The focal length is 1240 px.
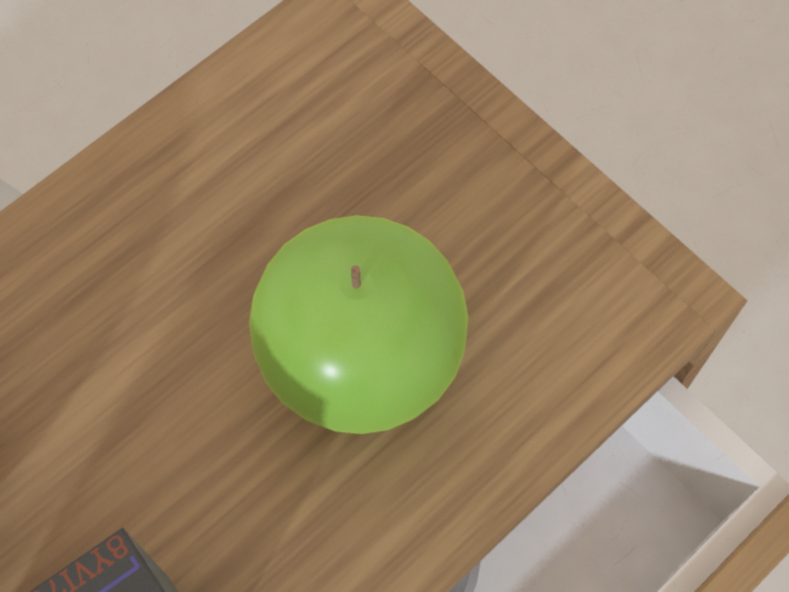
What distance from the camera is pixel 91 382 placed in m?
0.395

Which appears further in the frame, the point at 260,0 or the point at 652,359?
the point at 260,0

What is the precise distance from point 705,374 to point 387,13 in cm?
125.7

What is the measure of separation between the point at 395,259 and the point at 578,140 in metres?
1.448

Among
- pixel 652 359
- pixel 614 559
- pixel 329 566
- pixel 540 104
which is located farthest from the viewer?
pixel 540 104

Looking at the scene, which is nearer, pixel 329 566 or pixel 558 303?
pixel 329 566

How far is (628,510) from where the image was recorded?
461 millimetres

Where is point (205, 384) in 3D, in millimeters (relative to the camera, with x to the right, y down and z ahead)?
(-60, 28, 395)

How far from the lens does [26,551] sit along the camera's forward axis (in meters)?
0.374

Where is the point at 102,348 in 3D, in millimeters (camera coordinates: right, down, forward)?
(-94, 17, 400)

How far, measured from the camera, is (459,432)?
389 mm

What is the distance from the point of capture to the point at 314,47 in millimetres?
445

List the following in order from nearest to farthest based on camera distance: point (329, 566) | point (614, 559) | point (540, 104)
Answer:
point (329, 566)
point (614, 559)
point (540, 104)

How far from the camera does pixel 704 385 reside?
5.298 feet

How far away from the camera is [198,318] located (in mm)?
404

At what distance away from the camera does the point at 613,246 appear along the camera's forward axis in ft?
1.359

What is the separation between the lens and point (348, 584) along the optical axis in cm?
37.0

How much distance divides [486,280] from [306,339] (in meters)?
0.088

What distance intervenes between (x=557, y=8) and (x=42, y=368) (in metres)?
1.559

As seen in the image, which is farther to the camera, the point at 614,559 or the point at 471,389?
the point at 614,559

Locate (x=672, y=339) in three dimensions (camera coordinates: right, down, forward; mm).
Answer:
(90, 14, 401)

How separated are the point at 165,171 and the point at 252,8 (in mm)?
1477

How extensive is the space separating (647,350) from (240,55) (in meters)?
0.177
